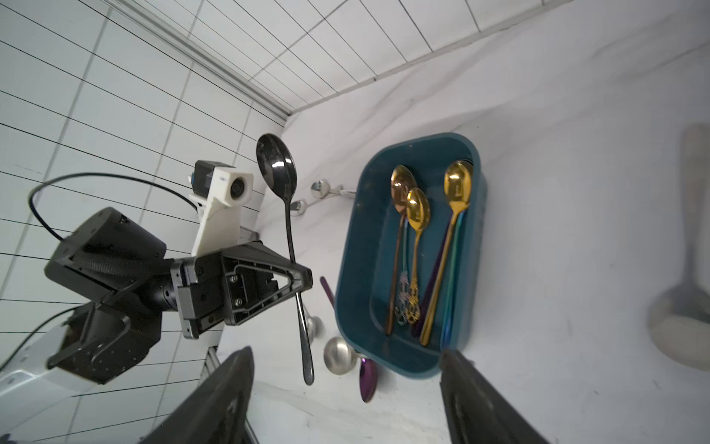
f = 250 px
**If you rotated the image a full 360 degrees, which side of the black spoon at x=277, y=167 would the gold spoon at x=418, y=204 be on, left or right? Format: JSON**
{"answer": "right"}

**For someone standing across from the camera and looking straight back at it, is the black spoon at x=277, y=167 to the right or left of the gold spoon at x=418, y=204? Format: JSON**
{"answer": "right"}

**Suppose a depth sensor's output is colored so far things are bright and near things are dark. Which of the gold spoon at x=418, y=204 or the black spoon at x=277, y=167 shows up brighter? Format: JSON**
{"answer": "the gold spoon"}

